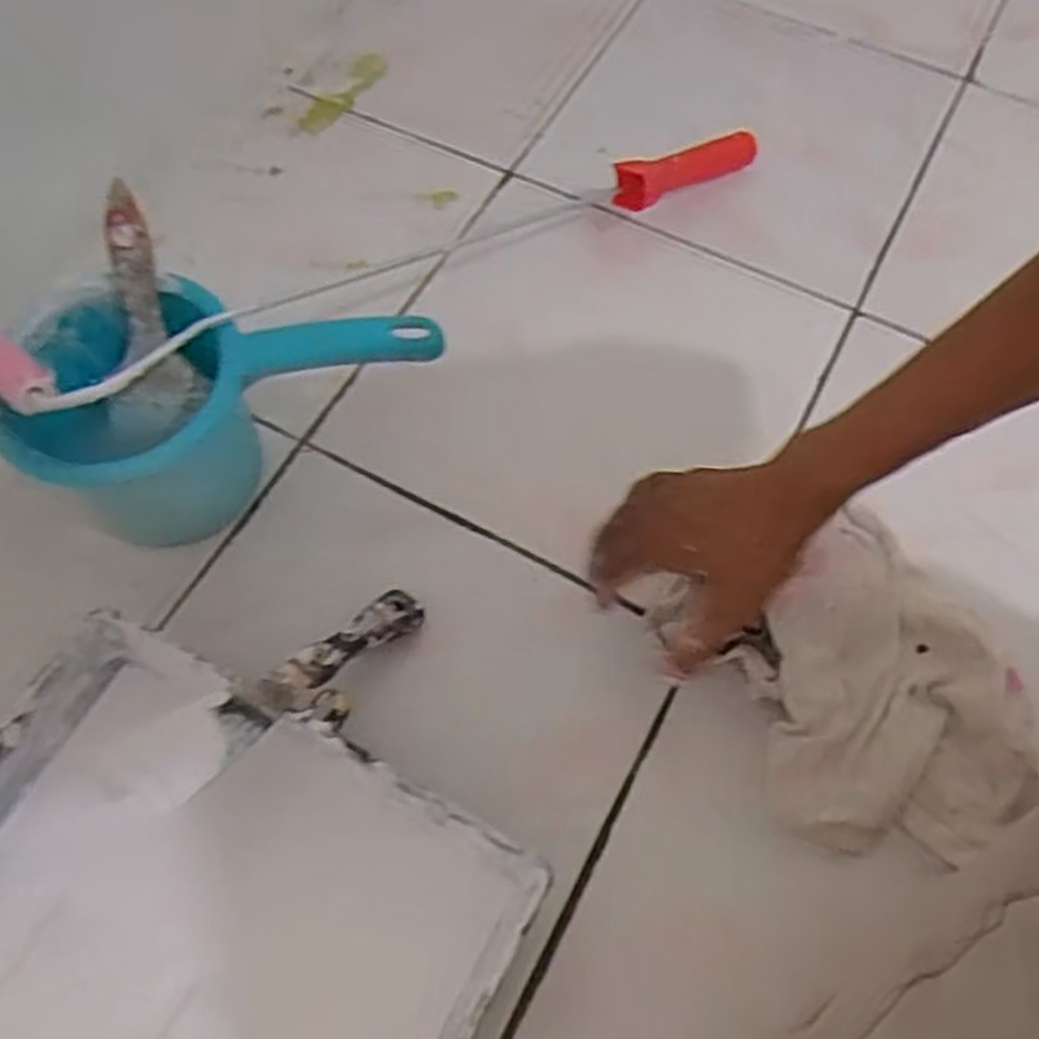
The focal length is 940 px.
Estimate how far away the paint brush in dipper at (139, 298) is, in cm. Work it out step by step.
Edge pixels: (120, 178), (130, 452)
Real size across the view ≈ 16.7 cm
Size in pixels = √((130 - 120)² + (452 - 178)²) = 274 px
Distance = focal length · real size / size in pixels = 940 · 16.7 / 274 = 57.3 cm
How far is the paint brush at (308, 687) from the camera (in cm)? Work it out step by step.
Edge pixels: (228, 725), (424, 611)
Real size across the view ≈ 12.7 cm
Size in pixels = √((424 - 228)² + (725 - 611)²) = 227 px
Distance = focal length · real size / size in pixels = 940 · 12.7 / 227 = 52.6 cm
